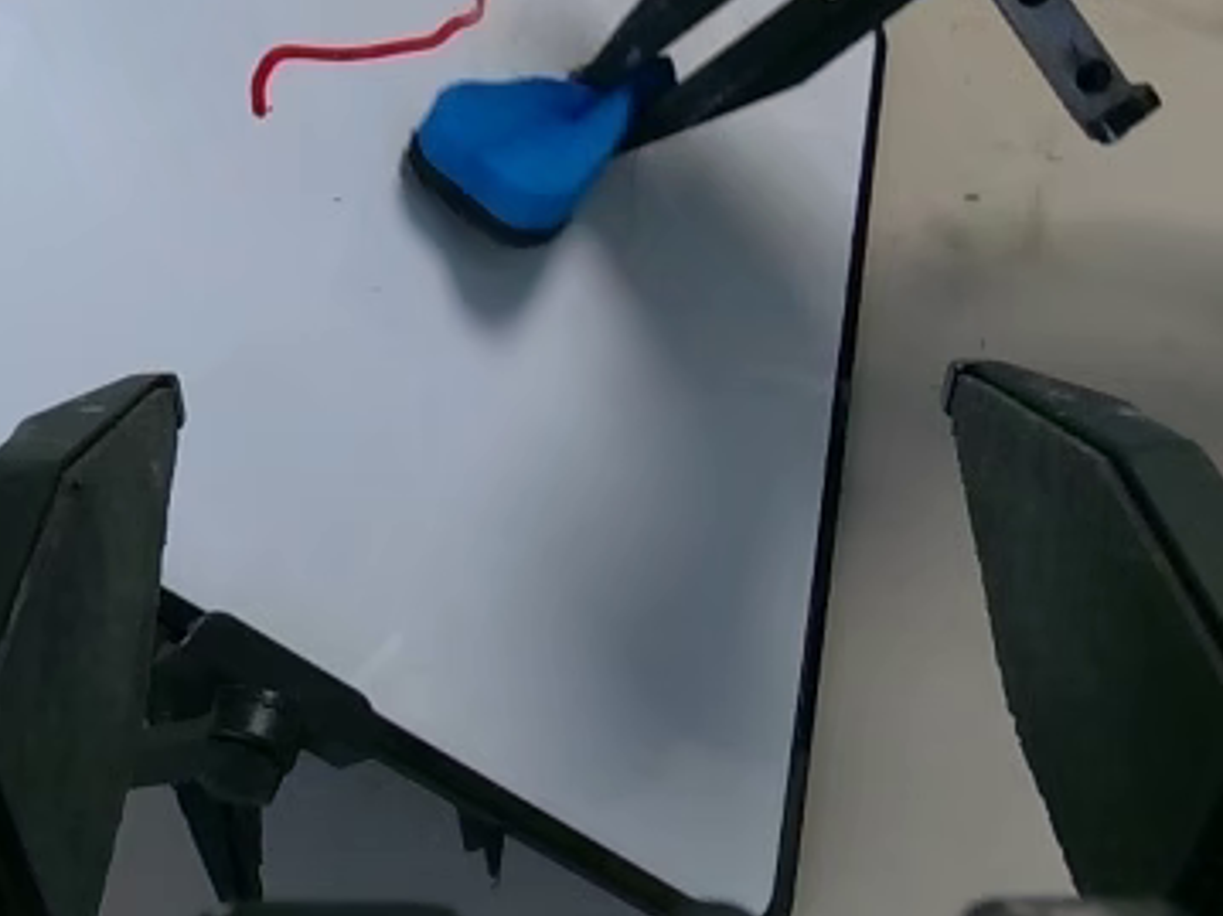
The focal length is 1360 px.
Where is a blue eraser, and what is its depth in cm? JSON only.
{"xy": [512, 151], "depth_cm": 11.8}
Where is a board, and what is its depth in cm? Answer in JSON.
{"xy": [519, 485], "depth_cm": 11.5}
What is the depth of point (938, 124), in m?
0.19
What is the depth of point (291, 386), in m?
0.10
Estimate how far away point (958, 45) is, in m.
0.20
